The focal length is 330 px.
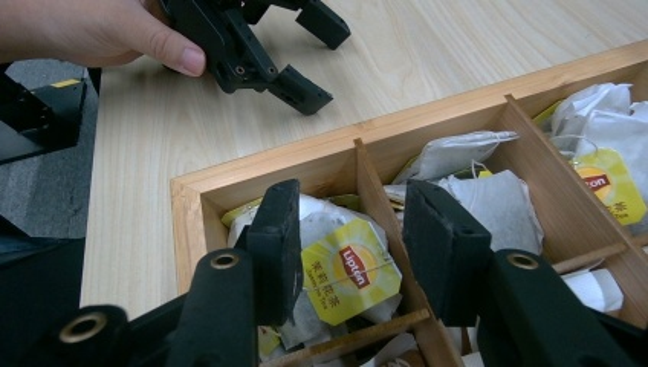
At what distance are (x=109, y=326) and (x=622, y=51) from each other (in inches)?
8.56

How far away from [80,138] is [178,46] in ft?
4.070

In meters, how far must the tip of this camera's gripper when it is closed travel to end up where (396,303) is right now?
0.039

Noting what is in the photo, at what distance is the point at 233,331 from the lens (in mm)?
51

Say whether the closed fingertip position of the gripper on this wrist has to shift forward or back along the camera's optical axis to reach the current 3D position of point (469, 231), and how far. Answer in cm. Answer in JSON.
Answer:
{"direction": "back", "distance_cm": 4.2}

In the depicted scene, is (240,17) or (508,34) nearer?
(240,17)

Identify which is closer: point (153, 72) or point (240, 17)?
point (240, 17)

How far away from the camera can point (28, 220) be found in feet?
3.308

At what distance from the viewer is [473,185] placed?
116mm

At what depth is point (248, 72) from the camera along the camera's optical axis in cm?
20.4

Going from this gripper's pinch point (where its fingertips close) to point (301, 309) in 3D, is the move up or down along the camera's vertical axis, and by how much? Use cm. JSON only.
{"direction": "down", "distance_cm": 3.7}

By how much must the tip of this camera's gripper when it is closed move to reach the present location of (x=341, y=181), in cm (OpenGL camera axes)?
(0.0, 1.0, -4.4)

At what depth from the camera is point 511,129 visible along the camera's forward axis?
146mm

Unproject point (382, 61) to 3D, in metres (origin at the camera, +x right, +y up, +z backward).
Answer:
(0.050, 0.101, -0.273)

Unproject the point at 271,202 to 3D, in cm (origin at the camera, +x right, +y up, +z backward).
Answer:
(-1.3, -0.5, -8.5)

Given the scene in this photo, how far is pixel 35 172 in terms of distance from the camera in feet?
3.614

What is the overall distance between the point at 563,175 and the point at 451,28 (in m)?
0.208

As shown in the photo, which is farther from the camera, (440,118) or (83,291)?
(83,291)

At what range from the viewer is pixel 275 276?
0.236 feet

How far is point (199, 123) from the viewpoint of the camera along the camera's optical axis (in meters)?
0.254

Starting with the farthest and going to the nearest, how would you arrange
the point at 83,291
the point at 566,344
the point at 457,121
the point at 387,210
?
the point at 83,291 → the point at 457,121 → the point at 387,210 → the point at 566,344

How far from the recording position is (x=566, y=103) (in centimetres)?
14.3

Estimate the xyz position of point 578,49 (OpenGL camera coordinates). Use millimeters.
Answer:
(201, 106, -258)

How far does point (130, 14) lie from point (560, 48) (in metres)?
0.308

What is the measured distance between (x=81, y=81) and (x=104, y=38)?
140.6 cm

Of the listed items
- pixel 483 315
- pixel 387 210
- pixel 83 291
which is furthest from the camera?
pixel 83 291

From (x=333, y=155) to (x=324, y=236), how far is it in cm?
3.4
